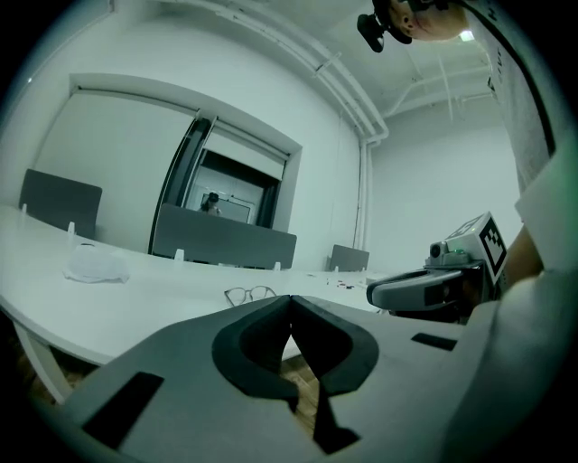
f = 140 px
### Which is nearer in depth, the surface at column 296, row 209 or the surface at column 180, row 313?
The surface at column 180, row 313.

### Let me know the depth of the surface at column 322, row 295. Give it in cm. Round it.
56 centimeters.

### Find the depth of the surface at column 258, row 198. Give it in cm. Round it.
141 centimeters.

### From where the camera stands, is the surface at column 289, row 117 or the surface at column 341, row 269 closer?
The surface at column 289, row 117.

